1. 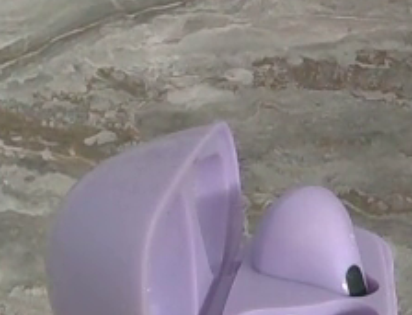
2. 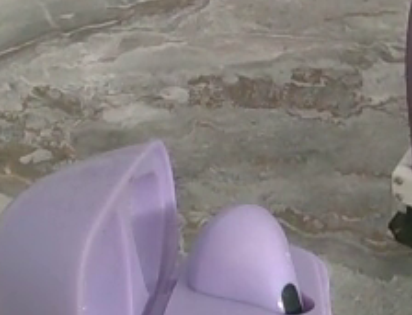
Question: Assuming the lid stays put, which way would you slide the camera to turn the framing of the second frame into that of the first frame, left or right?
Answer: left

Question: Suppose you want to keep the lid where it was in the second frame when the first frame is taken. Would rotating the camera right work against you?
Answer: no

